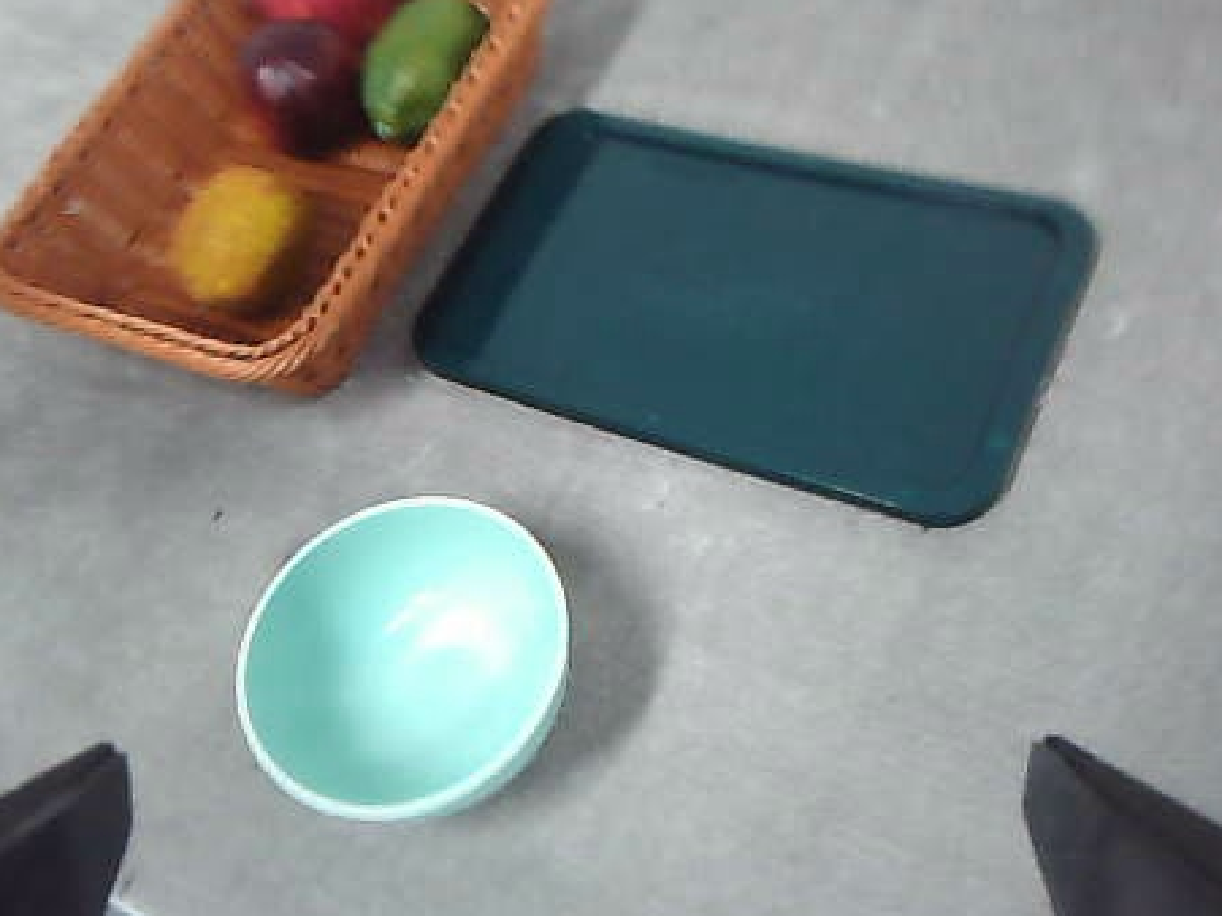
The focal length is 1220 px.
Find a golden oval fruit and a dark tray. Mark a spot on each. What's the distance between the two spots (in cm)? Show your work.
Golden oval fruit: pixel (237, 234), depth ≈ 53.5 cm
Dark tray: pixel (760, 310), depth ≈ 52.8 cm
Gap across the image ≈ 23.0 cm
Depth gap = 53.5 - 52.8 = 0.7 cm
Straight-line distance = sqrt(gap across the image^2 + depth gap^2) = sqrt(23.0^2 + 0.7^2) = 23.0 cm
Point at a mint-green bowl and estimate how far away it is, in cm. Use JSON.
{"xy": [407, 657], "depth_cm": 48.0}
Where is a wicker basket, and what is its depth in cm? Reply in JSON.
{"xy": [98, 220], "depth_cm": 59.9}
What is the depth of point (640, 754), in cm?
44.4
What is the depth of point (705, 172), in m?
0.574
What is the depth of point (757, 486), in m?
0.488
